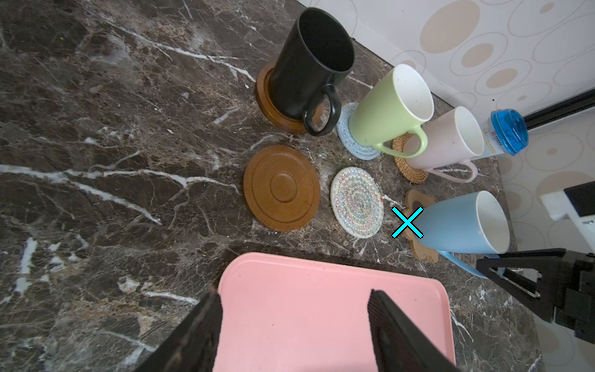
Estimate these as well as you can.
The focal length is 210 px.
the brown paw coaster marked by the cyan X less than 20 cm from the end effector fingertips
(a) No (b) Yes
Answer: (a)
